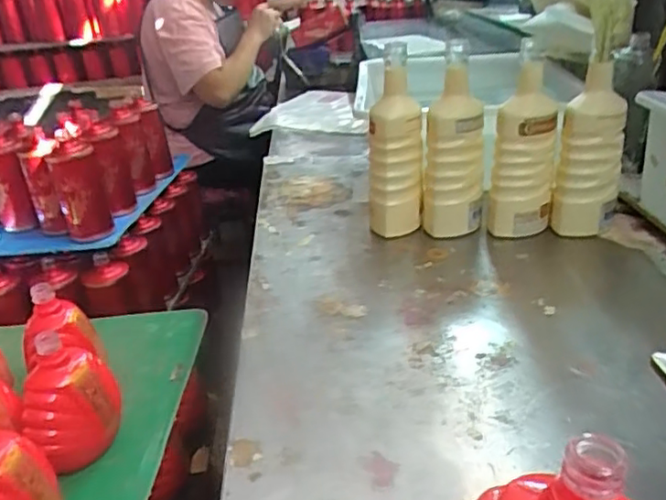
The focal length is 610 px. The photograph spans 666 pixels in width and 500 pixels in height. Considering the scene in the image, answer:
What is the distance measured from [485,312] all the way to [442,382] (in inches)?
5.51

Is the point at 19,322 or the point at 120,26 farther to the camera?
the point at 120,26

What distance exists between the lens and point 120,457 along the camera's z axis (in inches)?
30.47

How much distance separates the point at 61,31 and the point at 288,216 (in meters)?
1.000

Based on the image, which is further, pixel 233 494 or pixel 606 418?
pixel 606 418

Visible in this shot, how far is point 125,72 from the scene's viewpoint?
1709 millimetres

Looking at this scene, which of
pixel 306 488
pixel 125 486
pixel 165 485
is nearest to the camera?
pixel 306 488

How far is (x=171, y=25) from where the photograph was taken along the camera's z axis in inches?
48.27

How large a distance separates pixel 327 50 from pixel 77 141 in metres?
0.781

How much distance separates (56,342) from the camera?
28.50 inches

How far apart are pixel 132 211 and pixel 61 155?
240mm

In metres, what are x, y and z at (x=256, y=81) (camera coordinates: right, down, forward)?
(-0.205, -0.450, 1.647)

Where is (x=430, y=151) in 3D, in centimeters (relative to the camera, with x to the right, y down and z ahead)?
(13.3, -13.5, 84.1)

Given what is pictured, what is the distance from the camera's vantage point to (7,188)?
1.150m

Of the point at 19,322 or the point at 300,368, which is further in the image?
the point at 19,322

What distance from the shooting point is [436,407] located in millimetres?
557

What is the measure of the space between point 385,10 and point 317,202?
574 mm

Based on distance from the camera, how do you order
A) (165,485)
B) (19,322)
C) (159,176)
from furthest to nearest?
(159,176), (19,322), (165,485)

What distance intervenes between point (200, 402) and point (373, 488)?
2.432ft

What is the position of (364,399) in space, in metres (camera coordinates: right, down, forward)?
(0.030, 0.140, 0.575)

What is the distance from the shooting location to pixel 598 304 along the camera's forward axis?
0.707m

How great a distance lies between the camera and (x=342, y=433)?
53.5 cm

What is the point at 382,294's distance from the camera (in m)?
0.749
